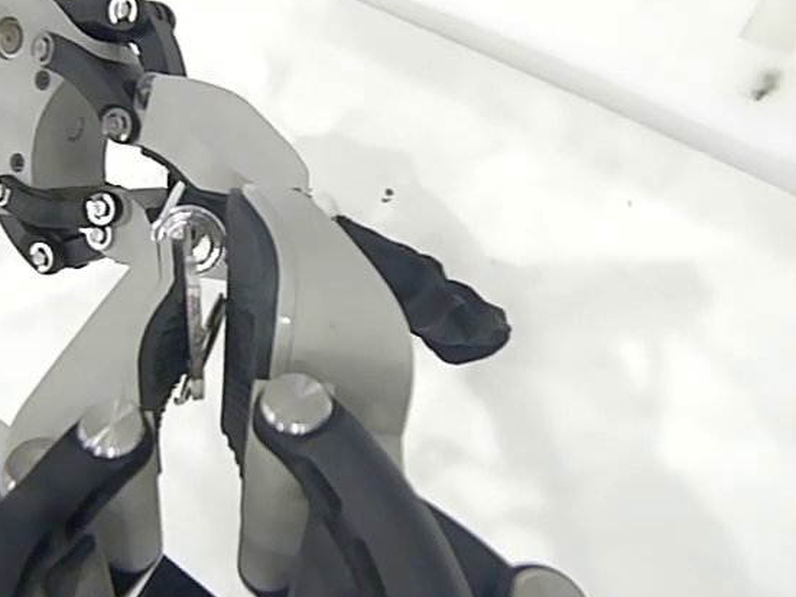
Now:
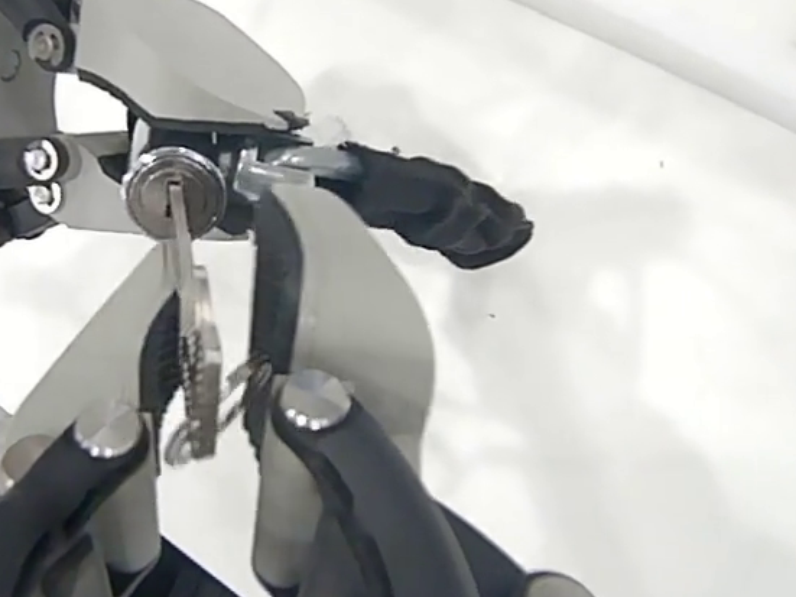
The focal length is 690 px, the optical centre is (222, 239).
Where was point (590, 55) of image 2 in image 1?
[563, 106]
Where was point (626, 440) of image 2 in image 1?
[604, 461]
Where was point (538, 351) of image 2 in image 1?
[521, 378]
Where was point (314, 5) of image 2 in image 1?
[315, 62]
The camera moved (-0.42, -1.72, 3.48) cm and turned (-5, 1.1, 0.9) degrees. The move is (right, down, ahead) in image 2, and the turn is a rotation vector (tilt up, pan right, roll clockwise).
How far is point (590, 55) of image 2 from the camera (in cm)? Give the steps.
Same point in image 1: (563, 106)
Lens distortion: too large to triangulate
Depth by eye ≈ 35.4 cm
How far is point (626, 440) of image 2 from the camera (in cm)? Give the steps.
Same point in image 1: (604, 461)
Lens distortion: too large to triangulate
Depth by eye ≈ 34.1 cm
